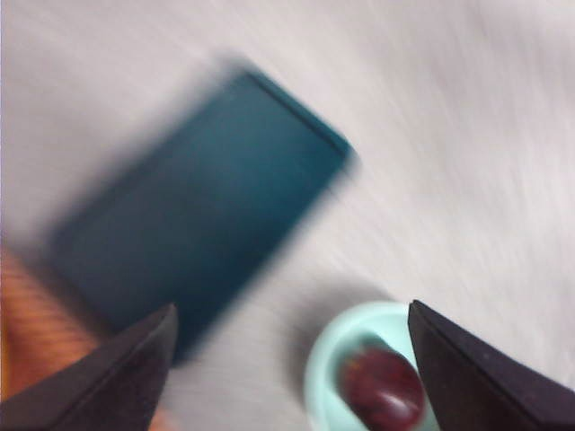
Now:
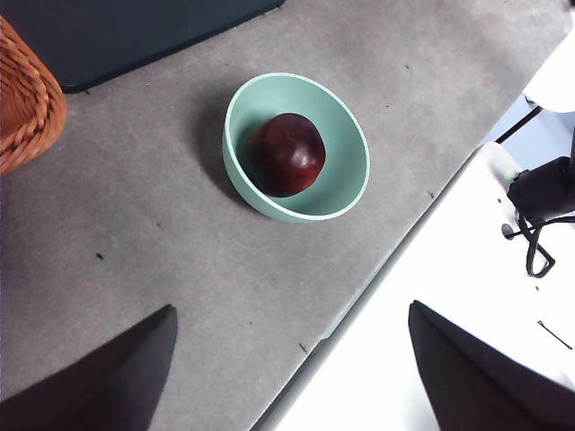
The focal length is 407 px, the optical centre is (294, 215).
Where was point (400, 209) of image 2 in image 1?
hidden
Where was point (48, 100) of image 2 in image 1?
out of view
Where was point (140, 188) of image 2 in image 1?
out of view
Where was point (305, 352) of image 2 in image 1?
out of view
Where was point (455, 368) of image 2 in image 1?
on the gripper
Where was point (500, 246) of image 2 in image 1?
out of view
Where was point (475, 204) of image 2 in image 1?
out of view
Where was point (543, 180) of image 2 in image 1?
out of view
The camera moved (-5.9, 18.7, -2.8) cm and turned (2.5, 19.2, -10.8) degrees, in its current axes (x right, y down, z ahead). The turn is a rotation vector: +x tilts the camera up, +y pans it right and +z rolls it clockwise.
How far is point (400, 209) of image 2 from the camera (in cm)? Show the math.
In image 1: hidden, so can't triangulate
Estimated depth ~ 40.2 cm
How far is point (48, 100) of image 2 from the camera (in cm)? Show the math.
In image 1: out of view, so can't triangulate
Estimated depth ~ 22.2 cm
